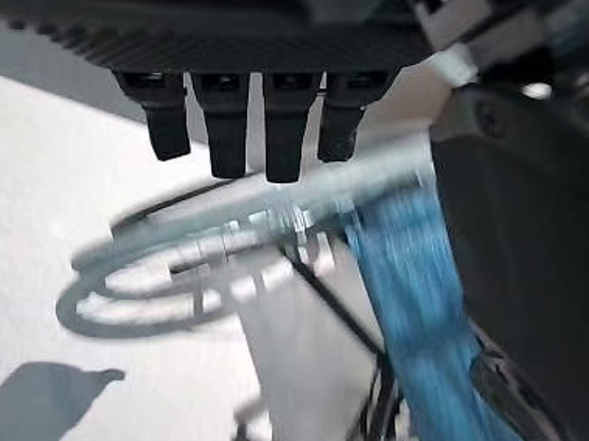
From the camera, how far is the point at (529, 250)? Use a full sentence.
Relative to the camera, the point at (529, 250) sits at a depth of 7.0 cm.
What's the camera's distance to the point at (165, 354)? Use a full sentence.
Along the camera's viewing axis, the point at (165, 354) is 74.1 cm out.
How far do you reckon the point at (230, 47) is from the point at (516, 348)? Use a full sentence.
The vector from the point at (230, 47) to the point at (516, 348) has a length of 7.0 cm.
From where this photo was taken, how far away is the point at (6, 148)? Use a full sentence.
Relative to the camera, the point at (6, 148) sits at a depth of 63.5 cm.
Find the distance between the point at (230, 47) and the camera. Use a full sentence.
Along the camera's viewing axis, the point at (230, 47) is 7.3 cm out.
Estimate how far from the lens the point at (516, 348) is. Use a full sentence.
The distance from the camera to the point at (516, 348) comes out to 8.3 cm.
